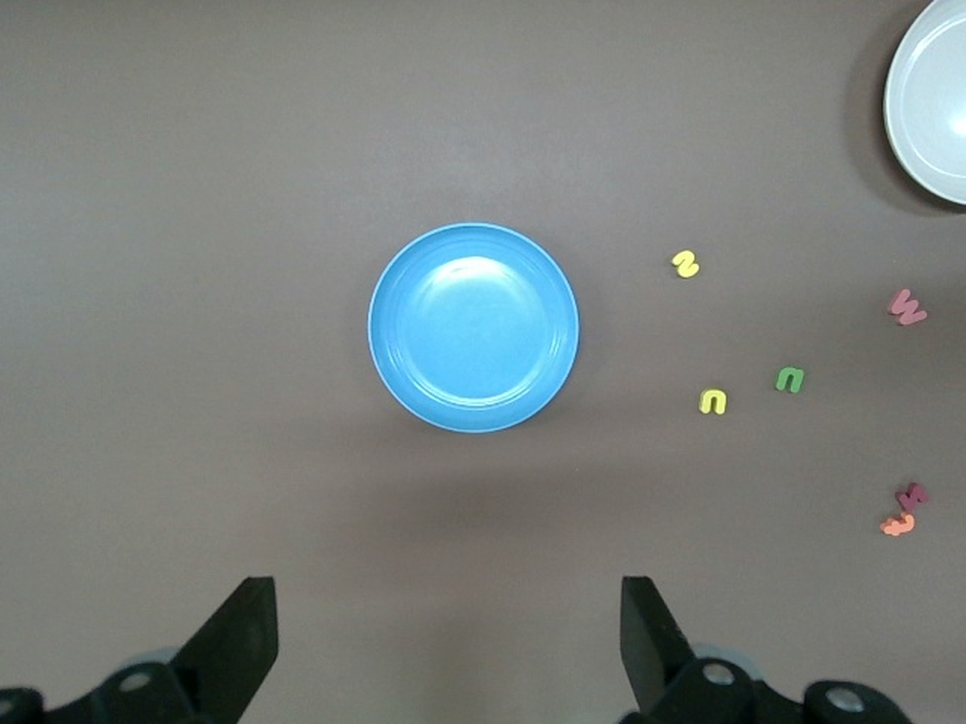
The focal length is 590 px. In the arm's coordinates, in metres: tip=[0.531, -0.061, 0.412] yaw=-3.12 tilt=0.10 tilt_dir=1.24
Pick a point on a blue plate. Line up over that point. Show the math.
Blue plate: at (474, 331)
Where the gripper would land: (491, 356)
Error right in the image ≈ -0.016 m
Error up in the image ≈ 0.024 m
Image right, in the arm's axes = (cos(yaw), sin(yaw)) = (cos(-3.12), sin(-3.12)) = (-1.000, -0.022)
Image up, in the arm's axes = (-sin(yaw), cos(yaw)) = (0.022, -1.000)
Move = error right × image right + error up × image up = -0.016 × (-1.000, -0.022) + 0.024 × (0.022, -1.000) = (0.017, -0.024) m
Target = tip + move = (0.531, -0.061) + (0.017, -0.024) = (0.548, -0.085) m
Length of the move = √(0.017² + (-0.024)²) = 0.029 m
Lined up to begin with (within 0.02 m)? 0.029 ≥ 0.02, so no
